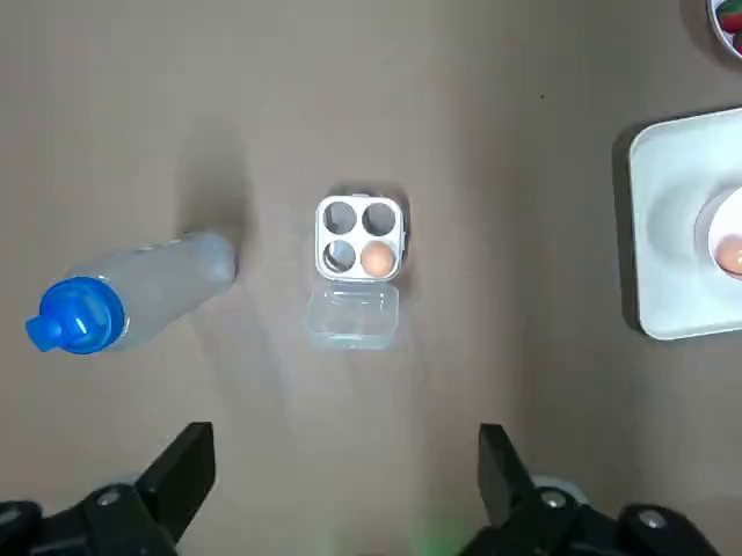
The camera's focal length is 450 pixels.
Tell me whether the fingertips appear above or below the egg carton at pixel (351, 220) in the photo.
Below
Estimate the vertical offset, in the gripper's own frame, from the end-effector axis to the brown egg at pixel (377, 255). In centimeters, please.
3.7 centimeters up
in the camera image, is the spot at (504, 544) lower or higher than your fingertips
Lower
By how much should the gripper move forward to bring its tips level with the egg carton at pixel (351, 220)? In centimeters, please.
Approximately 41.0 centimeters
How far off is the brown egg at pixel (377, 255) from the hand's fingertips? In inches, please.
Approximately 15.3 inches
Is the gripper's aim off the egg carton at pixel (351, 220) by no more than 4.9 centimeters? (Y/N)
N
